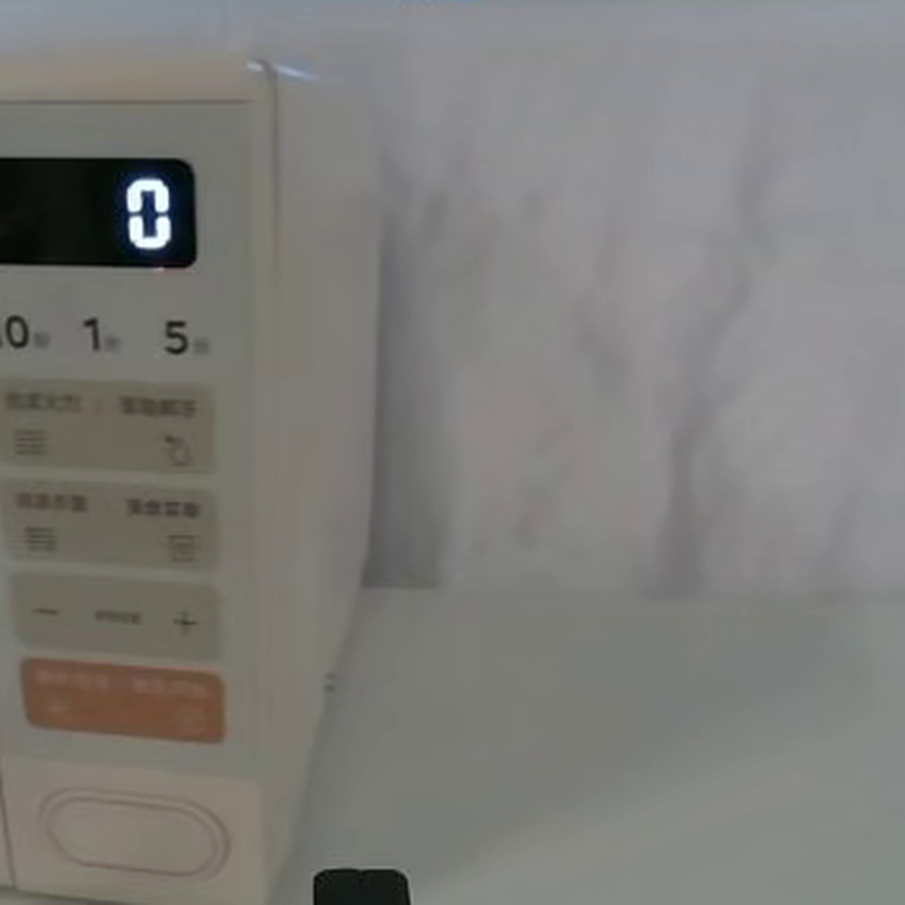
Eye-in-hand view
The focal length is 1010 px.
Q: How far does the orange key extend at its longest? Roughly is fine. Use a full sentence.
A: Measured end to end, the orange key is approximately 58 mm.
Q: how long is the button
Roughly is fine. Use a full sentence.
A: In the real world, the longest dimension of the button is about 58 mm.
